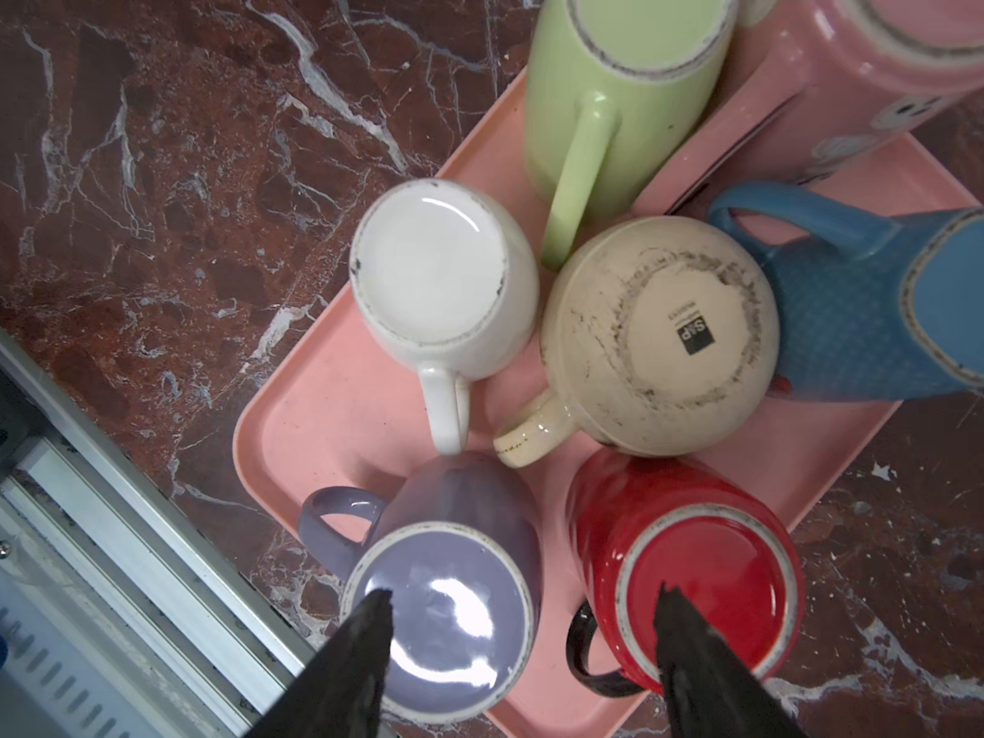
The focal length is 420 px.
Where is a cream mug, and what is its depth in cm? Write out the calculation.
Position in the image: (659, 336)
Edge pixels: (625, 222), (641, 455)
Size in pixels = sqrt((641 - 625)**2 + (455 - 222)**2) = 234 px
Physical size ~ 8.7 cm
Depth = focal length * physical size / size in pixels = 420 * 8.7 / 234 = 15.6 cm
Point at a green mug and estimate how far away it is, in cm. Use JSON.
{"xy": [626, 59], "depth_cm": 13.6}
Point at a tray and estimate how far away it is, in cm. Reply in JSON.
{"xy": [331, 424], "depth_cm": 24.2}
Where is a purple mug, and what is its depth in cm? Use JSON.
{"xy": [450, 549], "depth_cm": 15.6}
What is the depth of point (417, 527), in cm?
15.6
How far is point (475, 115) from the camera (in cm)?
24.0
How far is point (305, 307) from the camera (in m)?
0.24
